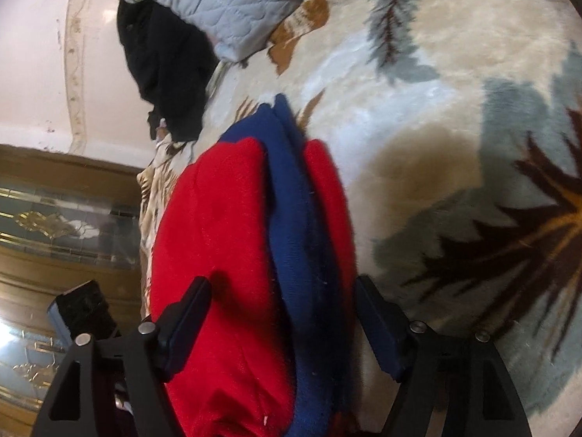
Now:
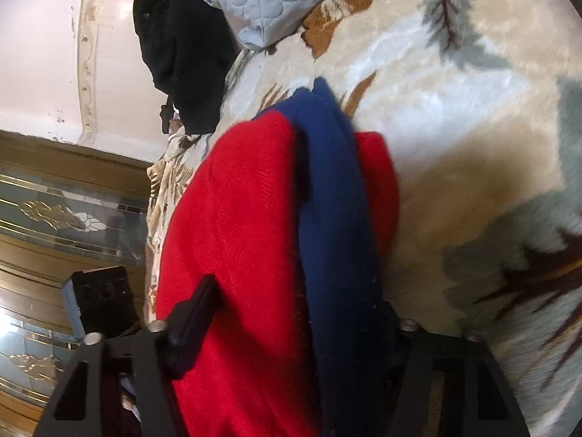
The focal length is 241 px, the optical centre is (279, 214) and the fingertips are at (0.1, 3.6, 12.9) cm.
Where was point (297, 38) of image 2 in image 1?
[265, 54]
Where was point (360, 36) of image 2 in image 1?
[316, 53]
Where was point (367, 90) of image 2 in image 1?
[315, 107]
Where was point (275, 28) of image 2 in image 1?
[245, 45]
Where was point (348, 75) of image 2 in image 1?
[303, 92]
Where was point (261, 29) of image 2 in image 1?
[232, 46]
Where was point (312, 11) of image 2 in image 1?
[277, 27]
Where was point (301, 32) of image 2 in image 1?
[269, 47]
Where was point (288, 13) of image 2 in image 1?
[255, 31]
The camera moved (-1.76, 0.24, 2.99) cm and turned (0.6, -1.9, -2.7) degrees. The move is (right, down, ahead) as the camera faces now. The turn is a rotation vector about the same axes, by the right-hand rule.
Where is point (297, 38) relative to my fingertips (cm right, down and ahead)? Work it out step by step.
Same point in image 1: (265, 54)
Lens distortion: too large to triangulate
Depth by eye ~ 19.2 cm
Right of the camera ~ 1.8 cm
Down from the camera ~ -17.5 cm
Offset = (right, down, depth) - fingertips = (1.8, -17.5, 19.2) - (0.1, 3.6, 12.9) = (1.7, -21.1, 6.3) cm
Would the fingertips close on that exact spot? no
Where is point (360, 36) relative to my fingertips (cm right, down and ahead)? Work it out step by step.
Same point in image 1: (316, 53)
Lens distortion: too large to triangulate
Depth by eye ~ 13.0 cm
Right of the camera ~ 5.8 cm
Down from the camera ~ -12.7 cm
Offset = (right, down, depth) - fingertips = (5.8, -12.7, 13.0) - (0.1, 3.6, 12.9) = (5.7, -16.3, 0.1) cm
Would the fingertips close on that exact spot? no
